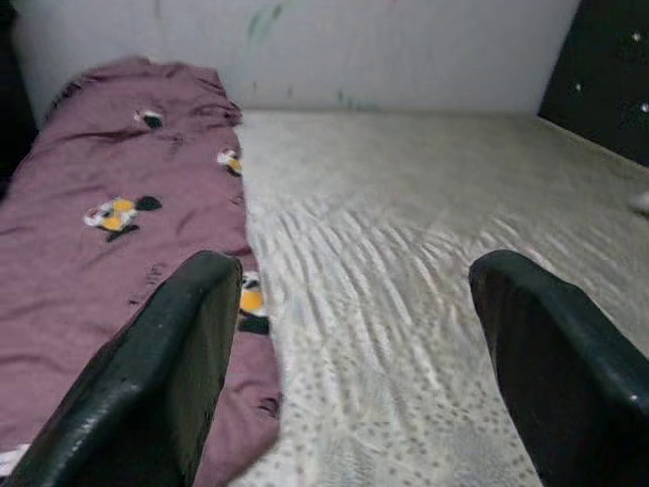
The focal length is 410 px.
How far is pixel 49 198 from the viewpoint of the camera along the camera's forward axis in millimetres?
786

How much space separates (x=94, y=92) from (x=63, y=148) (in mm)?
264

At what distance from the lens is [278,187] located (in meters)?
0.944

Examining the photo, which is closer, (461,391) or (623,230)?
(461,391)

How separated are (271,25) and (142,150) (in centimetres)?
62.1

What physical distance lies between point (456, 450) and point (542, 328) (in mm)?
460

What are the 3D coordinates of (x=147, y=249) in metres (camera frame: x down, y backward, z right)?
(0.014, -0.684, -0.294)

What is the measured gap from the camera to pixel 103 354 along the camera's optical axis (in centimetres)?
6.1

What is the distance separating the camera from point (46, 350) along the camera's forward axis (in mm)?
496

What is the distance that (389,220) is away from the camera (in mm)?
869

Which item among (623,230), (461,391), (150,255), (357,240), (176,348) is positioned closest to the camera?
(176,348)

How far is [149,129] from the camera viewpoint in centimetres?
104.0

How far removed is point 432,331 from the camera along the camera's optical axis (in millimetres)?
614

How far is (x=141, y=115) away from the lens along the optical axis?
3.529 ft

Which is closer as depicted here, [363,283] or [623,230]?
[363,283]

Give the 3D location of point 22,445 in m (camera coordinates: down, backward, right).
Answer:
(0.196, -0.396, -0.289)

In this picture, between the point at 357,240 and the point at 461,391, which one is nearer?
the point at 461,391

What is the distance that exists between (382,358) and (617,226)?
0.735 m

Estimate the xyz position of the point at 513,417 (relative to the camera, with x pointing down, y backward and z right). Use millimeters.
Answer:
(37, -86, 39)

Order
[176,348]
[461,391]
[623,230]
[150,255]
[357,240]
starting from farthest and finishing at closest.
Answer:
[623,230] → [357,240] → [150,255] → [461,391] → [176,348]

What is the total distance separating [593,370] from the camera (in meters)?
0.061

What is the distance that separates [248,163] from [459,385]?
72.9cm

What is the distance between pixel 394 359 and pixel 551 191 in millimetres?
773
